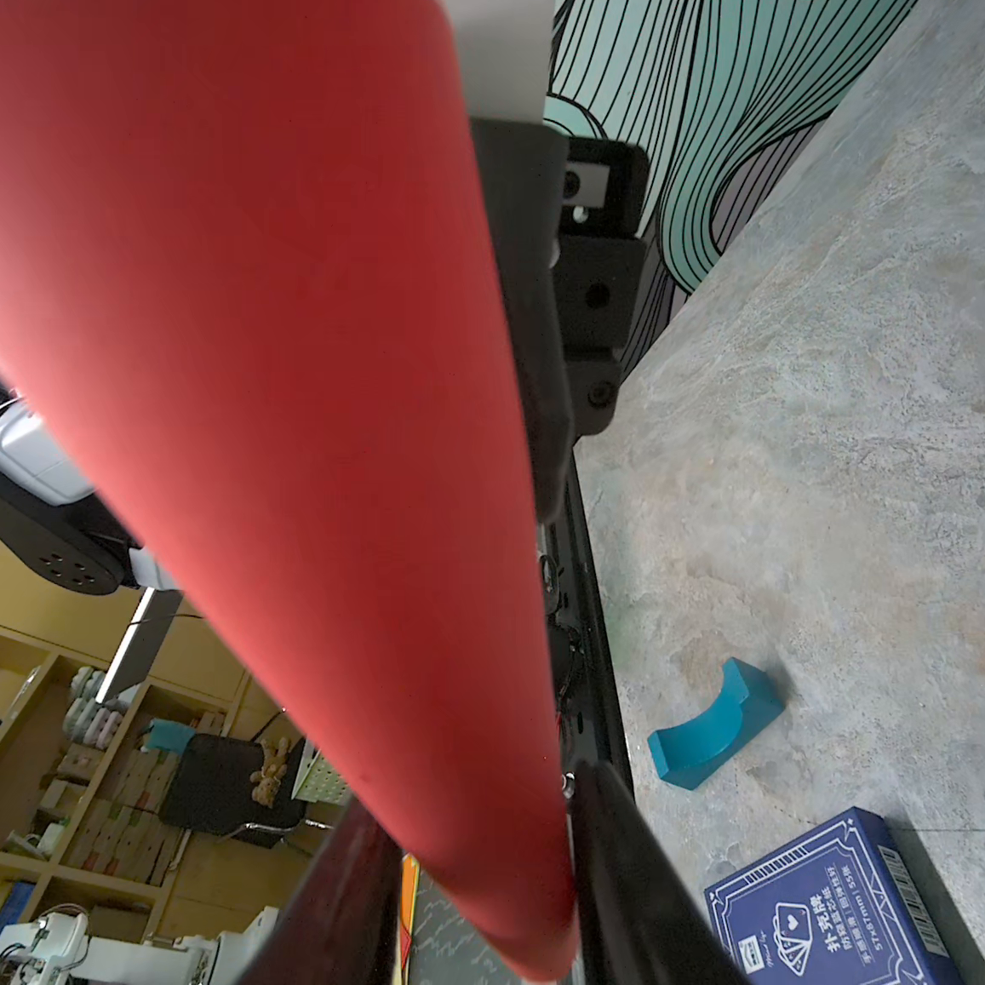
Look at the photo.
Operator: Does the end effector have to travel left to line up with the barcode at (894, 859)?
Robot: No
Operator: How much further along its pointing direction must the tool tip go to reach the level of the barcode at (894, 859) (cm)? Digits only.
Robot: 7.6
